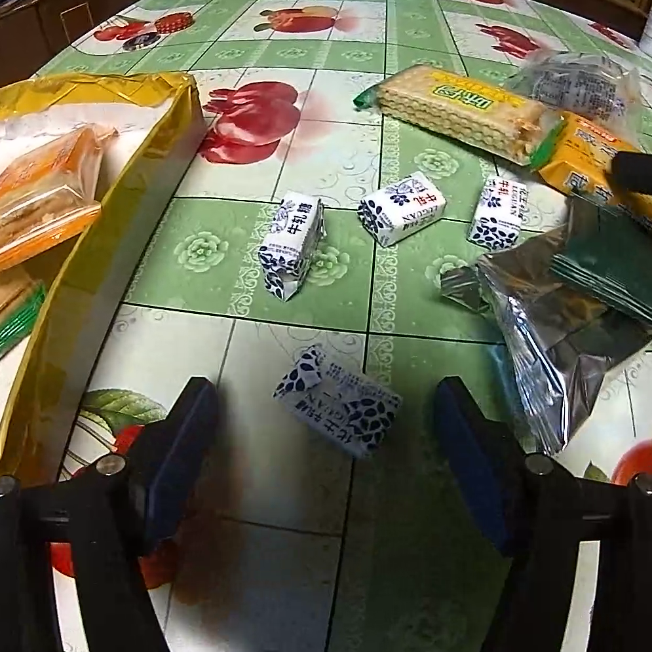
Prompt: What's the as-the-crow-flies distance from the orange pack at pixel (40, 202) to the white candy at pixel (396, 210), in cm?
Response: 13.1cm.

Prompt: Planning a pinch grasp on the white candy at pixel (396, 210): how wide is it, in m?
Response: 0.021m.

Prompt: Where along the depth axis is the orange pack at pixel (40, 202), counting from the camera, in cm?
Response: 11.2cm.

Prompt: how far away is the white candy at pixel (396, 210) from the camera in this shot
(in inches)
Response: 5.9in.

